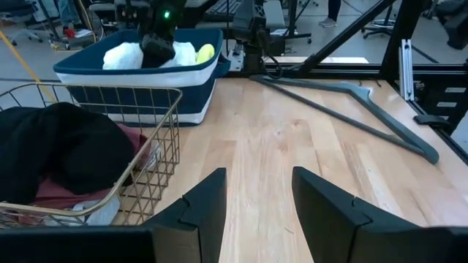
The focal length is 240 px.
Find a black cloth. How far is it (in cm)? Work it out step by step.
Position in the image: (63, 142)
Opposite edges: (59, 103), (68, 189)
Size in pixels = sqrt((68 - 59)^2 + (189 - 103)^2) = 86 px
True size ≈ 10.4 cm
Distance = focal length * true size / size in pixels = 240 * 10.4 / 86 = 29.0 cm
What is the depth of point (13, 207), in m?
0.19
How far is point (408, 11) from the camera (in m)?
0.53
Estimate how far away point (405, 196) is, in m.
0.33
